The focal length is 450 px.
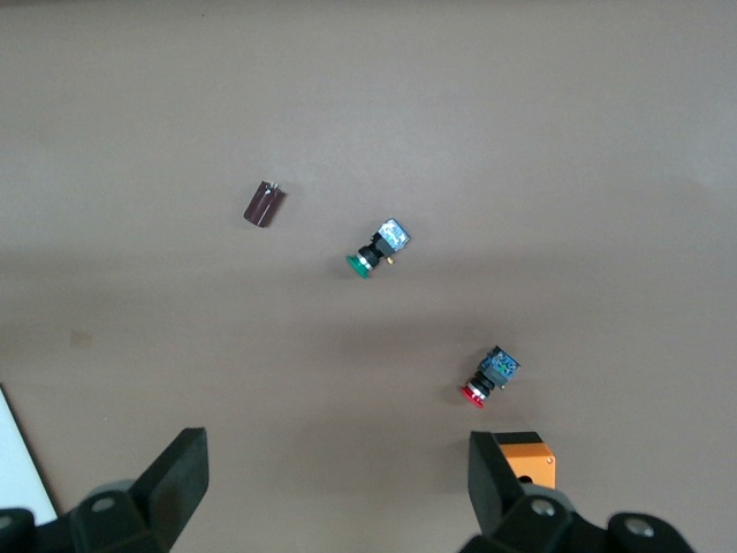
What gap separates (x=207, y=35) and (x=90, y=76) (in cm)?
15.6

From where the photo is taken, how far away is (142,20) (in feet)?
1.750

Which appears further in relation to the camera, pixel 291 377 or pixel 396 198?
pixel 291 377

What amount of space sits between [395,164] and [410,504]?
469 mm

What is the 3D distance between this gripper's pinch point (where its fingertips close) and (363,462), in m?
0.497

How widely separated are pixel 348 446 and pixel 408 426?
3.46 inches

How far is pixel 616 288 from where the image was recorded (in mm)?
573

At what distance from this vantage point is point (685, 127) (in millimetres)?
540

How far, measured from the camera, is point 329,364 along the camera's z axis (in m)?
0.598

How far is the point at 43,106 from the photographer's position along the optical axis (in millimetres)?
552

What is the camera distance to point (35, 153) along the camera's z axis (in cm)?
56.2

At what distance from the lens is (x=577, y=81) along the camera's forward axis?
534 millimetres

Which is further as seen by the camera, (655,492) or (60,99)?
(655,492)

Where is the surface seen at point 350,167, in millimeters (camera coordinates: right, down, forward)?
(-26, -138, 556)

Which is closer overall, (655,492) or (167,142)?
(167,142)

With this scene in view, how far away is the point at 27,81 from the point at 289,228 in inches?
14.58

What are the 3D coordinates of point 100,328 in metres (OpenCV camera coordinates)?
(-0.366, 0.068, 0.598)

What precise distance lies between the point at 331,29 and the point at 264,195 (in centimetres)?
21.4

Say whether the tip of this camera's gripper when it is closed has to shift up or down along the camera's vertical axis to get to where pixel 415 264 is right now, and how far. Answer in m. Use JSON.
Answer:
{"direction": "up", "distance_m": 0.078}

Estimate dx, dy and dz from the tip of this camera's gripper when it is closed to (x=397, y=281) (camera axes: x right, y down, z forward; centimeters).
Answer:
(4.5, -5.5, 41.4)

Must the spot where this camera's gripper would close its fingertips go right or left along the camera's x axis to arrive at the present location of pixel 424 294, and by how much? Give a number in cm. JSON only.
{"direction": "right", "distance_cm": 7.9}

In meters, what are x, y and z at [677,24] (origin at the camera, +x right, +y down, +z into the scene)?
(0.361, -0.299, 0.522)

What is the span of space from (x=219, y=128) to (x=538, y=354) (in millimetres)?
502

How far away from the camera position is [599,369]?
590 mm

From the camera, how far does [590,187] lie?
1.816 ft
